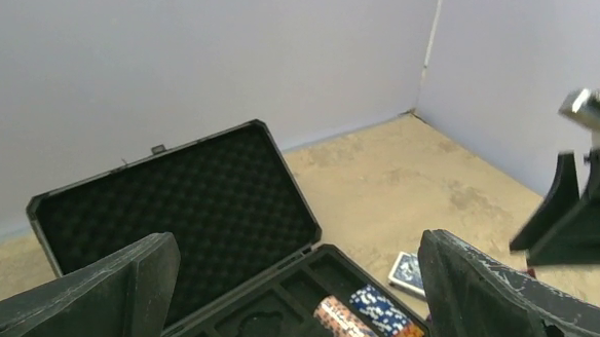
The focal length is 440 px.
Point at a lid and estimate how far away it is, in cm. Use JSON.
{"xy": [212, 192], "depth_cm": 62.0}
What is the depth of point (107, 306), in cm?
9.9
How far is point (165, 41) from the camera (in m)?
0.697
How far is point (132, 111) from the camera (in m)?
0.724
